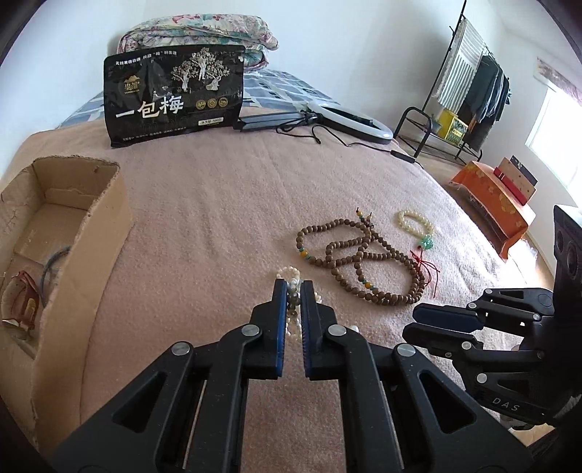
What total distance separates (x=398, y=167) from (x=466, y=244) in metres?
0.22

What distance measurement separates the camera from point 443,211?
0.35 m

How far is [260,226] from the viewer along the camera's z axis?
0.711 feet

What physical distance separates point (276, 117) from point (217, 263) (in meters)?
0.32

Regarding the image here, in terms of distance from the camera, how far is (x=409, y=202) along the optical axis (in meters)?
0.33

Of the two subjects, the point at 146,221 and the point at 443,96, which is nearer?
the point at 146,221

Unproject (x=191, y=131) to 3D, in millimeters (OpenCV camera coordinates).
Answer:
(-168, -164, 324)

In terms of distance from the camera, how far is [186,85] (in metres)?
0.27

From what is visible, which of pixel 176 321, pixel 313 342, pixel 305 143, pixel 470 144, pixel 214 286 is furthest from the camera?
pixel 470 144

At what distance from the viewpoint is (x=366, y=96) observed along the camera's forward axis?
1.65 m

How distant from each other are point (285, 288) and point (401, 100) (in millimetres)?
2324

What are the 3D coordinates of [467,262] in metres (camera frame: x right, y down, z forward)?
(0.276, 0.051, 0.269)

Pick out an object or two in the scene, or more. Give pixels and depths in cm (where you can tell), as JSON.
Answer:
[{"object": "clothes rack", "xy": [466, 91]}, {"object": "black snack bag", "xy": [175, 98], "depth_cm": 27.4}, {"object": "open cardboard box", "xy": [91, 226]}, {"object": "white pearl necklace", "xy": [290, 272]}]

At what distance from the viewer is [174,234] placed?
7.22 inches

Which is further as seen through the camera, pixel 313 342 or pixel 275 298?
pixel 275 298

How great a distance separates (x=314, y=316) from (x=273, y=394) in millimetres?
80

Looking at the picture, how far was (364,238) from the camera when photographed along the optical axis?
228 millimetres

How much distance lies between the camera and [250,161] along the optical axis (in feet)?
0.97
